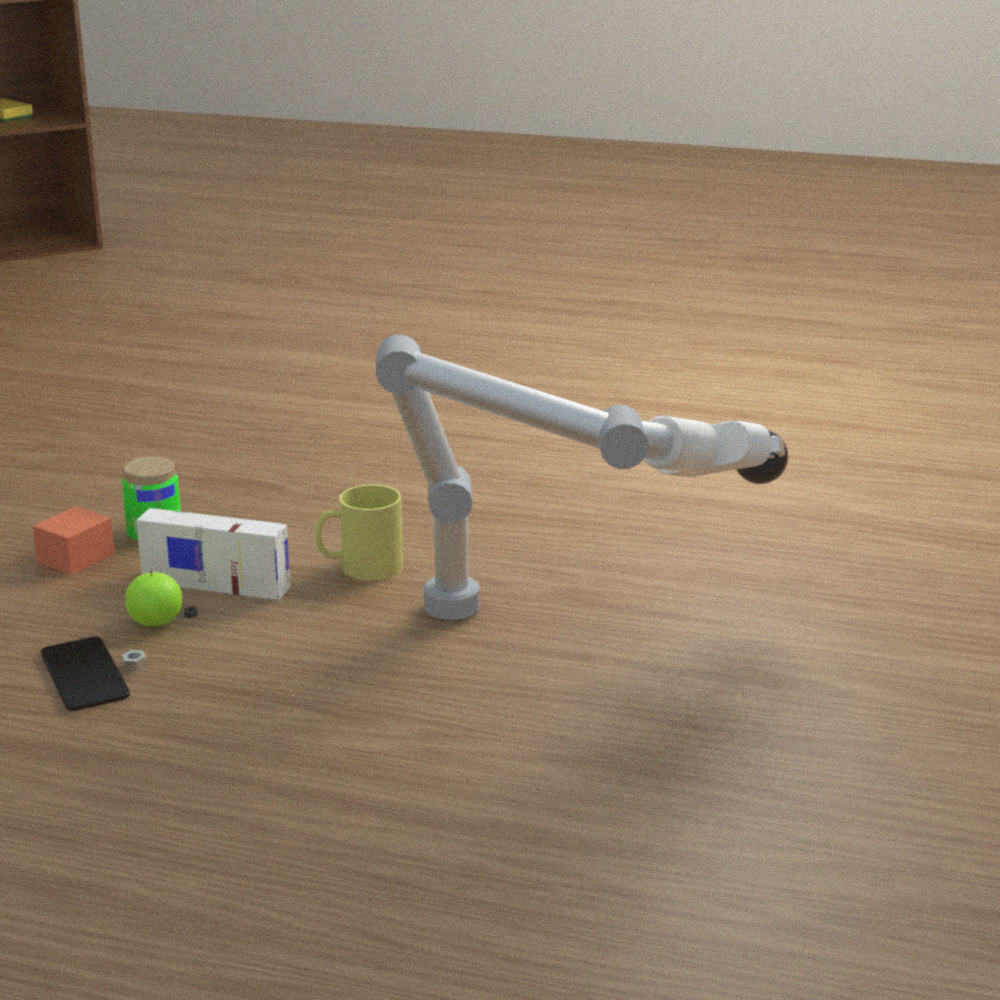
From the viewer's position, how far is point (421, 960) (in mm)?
1565

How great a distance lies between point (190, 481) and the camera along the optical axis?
2.560 metres

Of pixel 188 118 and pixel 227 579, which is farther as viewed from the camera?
pixel 188 118

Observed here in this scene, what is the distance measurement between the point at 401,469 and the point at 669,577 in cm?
52.3

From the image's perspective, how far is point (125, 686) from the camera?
1.997 meters

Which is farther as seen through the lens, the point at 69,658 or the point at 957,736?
the point at 69,658

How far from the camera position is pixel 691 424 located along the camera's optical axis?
1.981 m

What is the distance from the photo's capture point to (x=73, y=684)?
2.002 m

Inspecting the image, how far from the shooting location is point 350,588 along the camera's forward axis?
2.241 meters

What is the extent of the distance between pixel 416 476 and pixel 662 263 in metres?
1.211

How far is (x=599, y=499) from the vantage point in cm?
249.7

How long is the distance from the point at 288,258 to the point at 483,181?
0.785 m

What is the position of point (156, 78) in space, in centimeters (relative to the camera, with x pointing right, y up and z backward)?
(-100.7, 123.5, -500.3)

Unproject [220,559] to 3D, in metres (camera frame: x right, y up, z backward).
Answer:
(-0.362, -0.077, -2.209)

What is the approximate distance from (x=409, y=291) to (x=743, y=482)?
1097mm

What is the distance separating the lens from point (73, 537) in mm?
2264

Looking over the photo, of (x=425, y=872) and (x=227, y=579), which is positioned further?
(x=227, y=579)

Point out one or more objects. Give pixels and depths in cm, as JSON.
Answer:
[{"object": "box", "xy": [216, 552], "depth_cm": 220.7}, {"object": "jar", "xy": [148, 489], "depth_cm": 232.9}]
